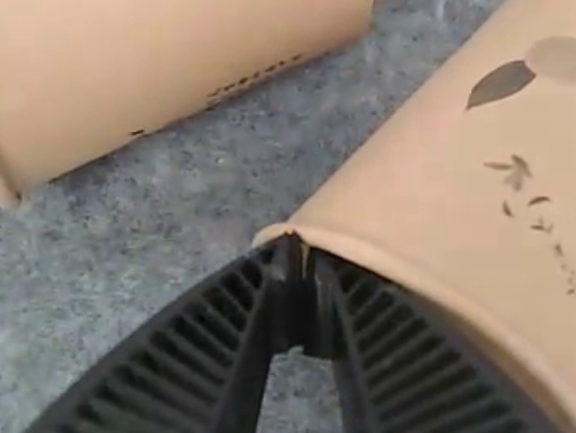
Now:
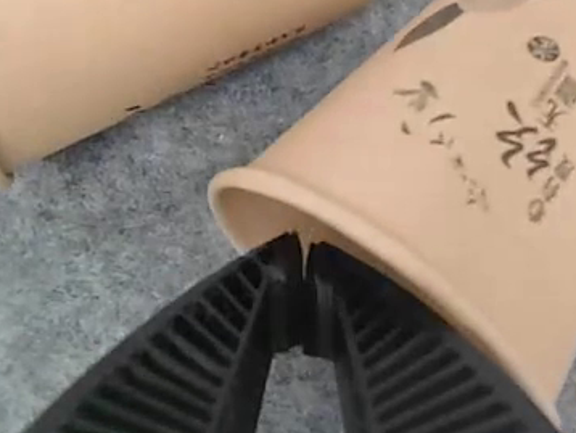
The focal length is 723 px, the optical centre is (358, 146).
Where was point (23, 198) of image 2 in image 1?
[30, 219]
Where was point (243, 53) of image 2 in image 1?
[242, 80]
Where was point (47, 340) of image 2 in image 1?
[51, 357]
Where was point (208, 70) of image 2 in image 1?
[208, 96]
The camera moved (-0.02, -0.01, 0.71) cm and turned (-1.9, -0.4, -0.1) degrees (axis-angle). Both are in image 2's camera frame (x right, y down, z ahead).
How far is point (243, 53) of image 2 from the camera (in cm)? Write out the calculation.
In image 1: (242, 80)
Lens distortion: small
Corrected for the turn = (242, 80) rotated by (1.9, 0.4, 0.1) degrees = (247, 56)
Parallax in x = 247 − 243 = 4 px, too small to triangulate
Depth ≈ 15.4 cm
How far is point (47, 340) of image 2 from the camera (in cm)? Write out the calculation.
In image 1: (51, 357)
Lens distortion: small
Corrected for the turn = (51, 357) rotated by (1.9, 0.4, 0.1) degrees = (59, 330)
Parallax in x = 59 − 47 = 12 px
Pixels from centre = 59 − 358 = -299 px
Depth = (focal length × move right − pixels from centre × move ahead) ÷ parallax = (723 × (-0.02) − (-299) × 0.71) ÷ 12 = (-14.46 − (-212.29)) ÷ 12 = 197.83 ÷ 12 = 16.5 cm
